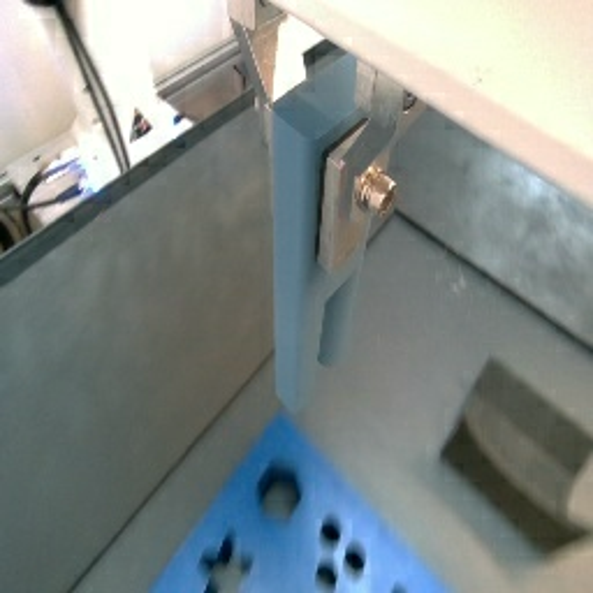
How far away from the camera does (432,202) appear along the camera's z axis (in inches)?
22.09

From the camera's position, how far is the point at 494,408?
1.390 feet

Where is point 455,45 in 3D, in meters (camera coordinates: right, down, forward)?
(0.033, -0.038, 0.072)

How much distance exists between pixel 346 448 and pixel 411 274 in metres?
0.227

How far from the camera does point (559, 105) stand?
0.063m

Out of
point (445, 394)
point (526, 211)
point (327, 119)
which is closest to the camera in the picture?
point (327, 119)

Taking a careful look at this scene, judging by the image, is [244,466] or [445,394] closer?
[244,466]

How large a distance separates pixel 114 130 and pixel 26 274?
22.1 centimetres

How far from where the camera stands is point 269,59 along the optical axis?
0.116 m

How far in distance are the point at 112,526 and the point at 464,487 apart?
1.211 ft

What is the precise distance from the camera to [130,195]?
14.69 inches

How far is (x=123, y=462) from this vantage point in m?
0.368

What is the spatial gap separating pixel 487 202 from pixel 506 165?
4.5 centimetres

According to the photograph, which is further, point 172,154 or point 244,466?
point 172,154

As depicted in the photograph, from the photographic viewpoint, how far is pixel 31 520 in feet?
1.067

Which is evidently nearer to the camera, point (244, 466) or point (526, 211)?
point (244, 466)

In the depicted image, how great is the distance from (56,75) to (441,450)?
2.948 ft

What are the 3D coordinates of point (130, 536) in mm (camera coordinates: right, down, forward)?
(-163, 182, 368)

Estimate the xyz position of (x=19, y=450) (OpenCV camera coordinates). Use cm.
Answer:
(-24.1, 10.2, 32.0)

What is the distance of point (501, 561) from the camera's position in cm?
35.6

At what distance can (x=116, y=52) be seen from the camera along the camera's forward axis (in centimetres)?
45.2

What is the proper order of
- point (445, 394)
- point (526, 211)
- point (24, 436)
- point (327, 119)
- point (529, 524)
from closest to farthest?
point (327, 119), point (24, 436), point (529, 524), point (445, 394), point (526, 211)

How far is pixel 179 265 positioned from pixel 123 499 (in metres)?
0.190
